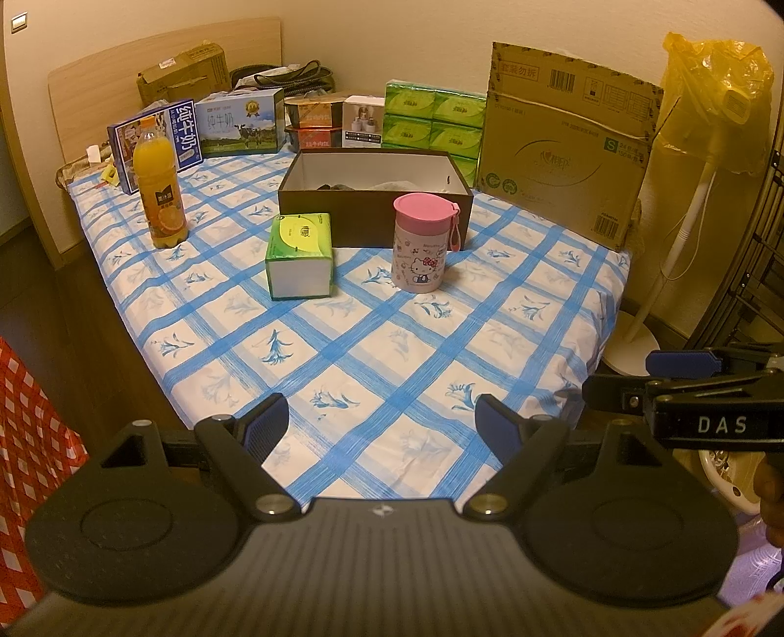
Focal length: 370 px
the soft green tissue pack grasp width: 10.0 cm
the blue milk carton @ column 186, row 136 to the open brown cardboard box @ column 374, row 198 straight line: 77.7 cm
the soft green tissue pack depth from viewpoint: 51.1 cm
